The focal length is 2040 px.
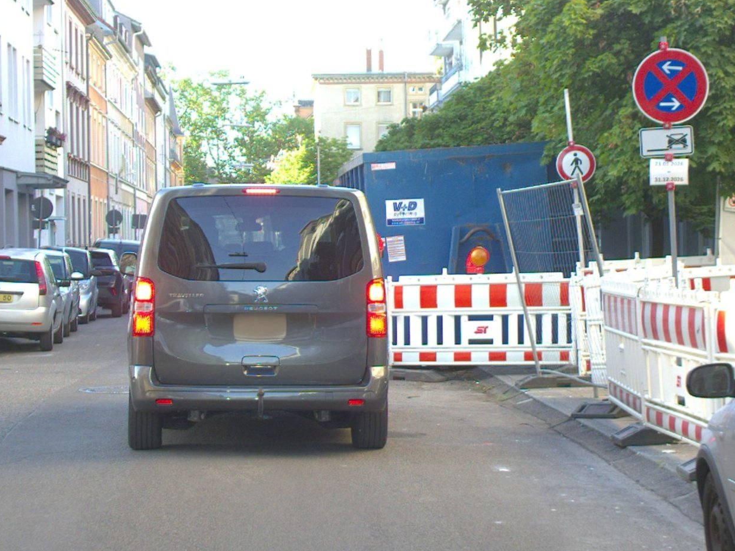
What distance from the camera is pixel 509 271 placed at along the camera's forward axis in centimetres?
2383

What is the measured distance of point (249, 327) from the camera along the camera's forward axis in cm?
1389

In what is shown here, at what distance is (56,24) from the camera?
65.8 metres

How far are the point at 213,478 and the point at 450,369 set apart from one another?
9417 millimetres

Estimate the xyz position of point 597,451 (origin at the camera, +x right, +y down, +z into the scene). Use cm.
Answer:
(169, 128, 1507)

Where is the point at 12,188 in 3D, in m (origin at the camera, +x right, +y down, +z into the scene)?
(-8.73, -2.12, 49.93)

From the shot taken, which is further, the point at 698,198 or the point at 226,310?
the point at 698,198

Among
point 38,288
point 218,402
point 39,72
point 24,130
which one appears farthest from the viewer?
point 39,72

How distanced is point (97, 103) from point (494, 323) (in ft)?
184

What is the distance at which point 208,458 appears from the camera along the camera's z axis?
14286 millimetres

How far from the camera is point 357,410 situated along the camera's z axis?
44.5ft

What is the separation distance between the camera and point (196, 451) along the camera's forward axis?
14818 millimetres

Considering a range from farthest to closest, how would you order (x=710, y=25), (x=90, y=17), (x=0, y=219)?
(x=90, y=17) → (x=0, y=219) → (x=710, y=25)

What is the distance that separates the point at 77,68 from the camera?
7113 centimetres

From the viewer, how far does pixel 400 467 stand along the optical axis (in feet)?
45.2

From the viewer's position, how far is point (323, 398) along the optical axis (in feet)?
45.1

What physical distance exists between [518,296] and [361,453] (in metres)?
7.55

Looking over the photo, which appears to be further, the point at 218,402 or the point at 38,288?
the point at 38,288

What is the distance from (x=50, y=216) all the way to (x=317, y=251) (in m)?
44.9

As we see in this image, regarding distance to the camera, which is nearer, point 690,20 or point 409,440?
point 409,440

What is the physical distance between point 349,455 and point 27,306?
15.4 m

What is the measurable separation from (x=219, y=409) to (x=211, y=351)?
0.42 meters

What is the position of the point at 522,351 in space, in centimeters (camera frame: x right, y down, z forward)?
(181, 89, 2391)
